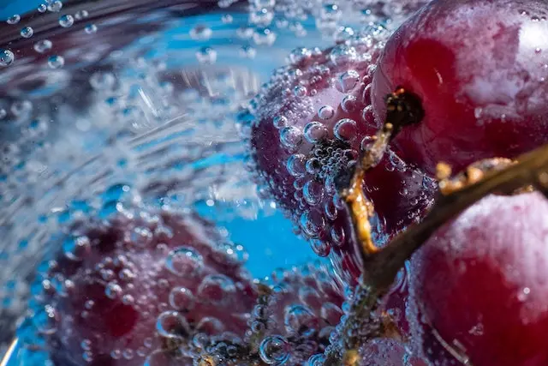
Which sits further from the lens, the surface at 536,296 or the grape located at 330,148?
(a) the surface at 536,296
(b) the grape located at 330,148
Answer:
b
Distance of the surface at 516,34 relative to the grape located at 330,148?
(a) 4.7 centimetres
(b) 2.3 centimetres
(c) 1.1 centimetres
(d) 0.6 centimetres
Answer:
b
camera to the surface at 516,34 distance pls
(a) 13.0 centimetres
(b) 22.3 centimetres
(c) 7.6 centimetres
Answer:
c
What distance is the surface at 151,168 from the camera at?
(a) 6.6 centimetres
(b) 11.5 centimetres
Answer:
b
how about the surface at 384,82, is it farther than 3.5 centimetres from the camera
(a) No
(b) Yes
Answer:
b
